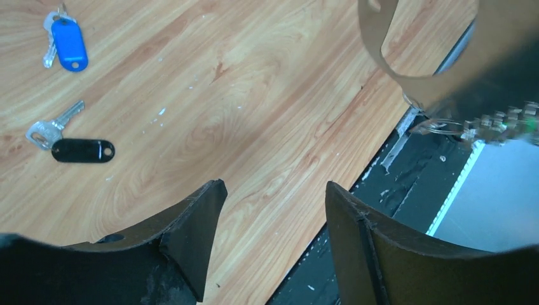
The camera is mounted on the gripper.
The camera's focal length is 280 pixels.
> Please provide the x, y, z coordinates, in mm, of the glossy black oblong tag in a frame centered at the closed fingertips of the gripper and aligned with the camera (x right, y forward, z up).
(-177, 92, 21)
